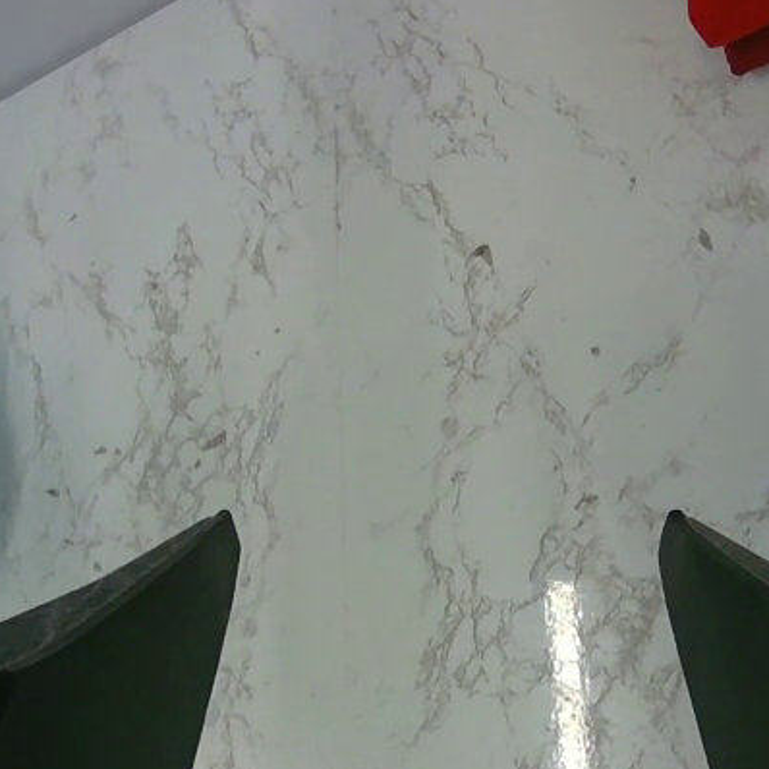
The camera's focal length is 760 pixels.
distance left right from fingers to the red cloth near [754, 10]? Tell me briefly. 5.7 inches right, roughly.
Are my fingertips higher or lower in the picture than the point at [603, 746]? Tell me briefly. The fingertips are higher in the picture.
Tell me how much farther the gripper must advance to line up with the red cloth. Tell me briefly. 11.6 inches along the approach axis.
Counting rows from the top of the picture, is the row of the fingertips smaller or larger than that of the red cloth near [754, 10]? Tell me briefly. The row number is larger for the fingertips.
